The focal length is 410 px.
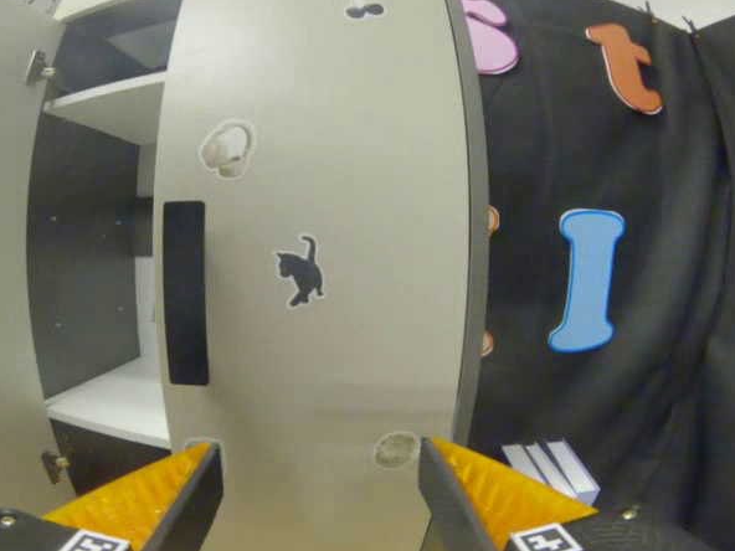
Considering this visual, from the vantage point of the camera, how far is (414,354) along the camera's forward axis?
0.955 ft

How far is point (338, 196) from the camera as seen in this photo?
27.7 cm

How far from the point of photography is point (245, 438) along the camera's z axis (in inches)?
10.96

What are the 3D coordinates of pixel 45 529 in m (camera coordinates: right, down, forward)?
(-0.077, 0.072, 0.053)

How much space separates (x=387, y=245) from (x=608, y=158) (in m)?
0.64

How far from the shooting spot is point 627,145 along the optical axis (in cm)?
64.0

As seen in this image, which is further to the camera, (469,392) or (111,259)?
(111,259)

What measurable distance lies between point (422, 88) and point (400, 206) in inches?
4.43

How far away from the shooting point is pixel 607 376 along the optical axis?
71.3 cm

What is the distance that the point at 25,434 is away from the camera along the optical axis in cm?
29.6

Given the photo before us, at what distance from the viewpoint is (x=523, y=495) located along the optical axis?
3.92 inches

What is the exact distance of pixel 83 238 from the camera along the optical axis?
45.4 centimetres

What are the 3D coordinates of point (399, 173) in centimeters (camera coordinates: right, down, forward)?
(2.4, -8.5, 28.2)

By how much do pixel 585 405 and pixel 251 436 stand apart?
2.435 ft

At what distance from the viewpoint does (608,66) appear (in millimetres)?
617

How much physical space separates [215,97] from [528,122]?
24.08 inches

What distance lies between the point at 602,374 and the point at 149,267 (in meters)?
0.91

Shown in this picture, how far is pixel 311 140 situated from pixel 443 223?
0.12 m

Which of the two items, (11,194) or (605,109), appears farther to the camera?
(605,109)

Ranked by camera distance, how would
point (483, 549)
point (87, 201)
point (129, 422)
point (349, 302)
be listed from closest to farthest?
point (483, 549) → point (349, 302) → point (129, 422) → point (87, 201)

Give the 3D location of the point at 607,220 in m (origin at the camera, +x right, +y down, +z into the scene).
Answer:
(0.473, -0.122, 0.671)

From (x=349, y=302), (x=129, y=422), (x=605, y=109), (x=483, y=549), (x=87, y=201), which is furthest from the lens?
(x=605, y=109)
